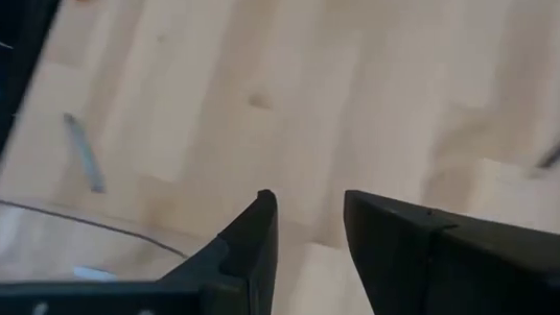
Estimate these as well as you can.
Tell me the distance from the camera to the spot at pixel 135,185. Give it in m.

0.343 meters.

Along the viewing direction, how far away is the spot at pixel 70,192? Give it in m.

0.345 meters.

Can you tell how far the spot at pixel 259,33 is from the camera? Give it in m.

0.353 meters.

